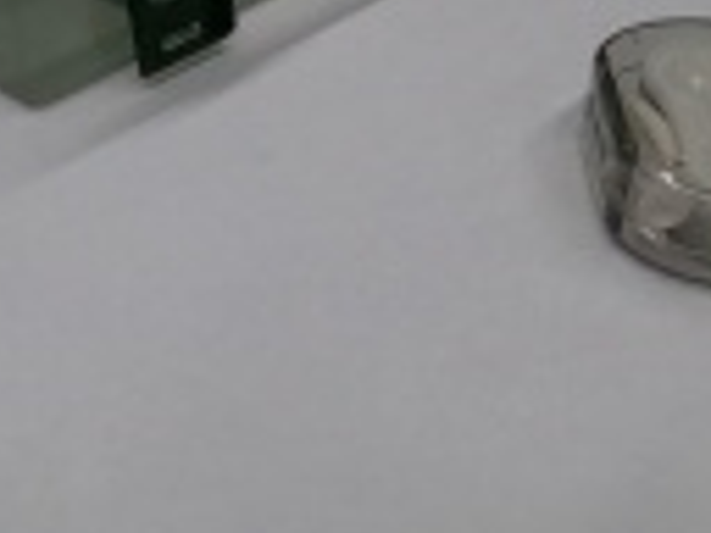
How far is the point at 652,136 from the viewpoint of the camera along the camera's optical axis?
0.223 meters

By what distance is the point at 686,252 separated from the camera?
215 mm

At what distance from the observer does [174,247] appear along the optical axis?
0.221 metres

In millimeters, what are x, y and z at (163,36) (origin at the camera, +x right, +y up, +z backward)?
(-43, 51, -265)

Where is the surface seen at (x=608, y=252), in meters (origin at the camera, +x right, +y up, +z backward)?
(0.043, 0.003, -0.225)

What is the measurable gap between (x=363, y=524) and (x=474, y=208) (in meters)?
0.079

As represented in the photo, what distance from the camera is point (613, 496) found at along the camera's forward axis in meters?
0.182

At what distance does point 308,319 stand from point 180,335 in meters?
0.022

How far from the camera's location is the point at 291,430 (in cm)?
18.7

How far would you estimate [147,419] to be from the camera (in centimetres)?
18.7

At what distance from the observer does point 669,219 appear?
0.215m

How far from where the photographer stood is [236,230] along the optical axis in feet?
0.738

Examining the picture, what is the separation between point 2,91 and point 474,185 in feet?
0.345

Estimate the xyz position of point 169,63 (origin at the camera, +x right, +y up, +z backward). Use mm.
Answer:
(-42, 45, -267)

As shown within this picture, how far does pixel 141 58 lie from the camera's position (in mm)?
260

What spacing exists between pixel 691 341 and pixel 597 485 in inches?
1.46
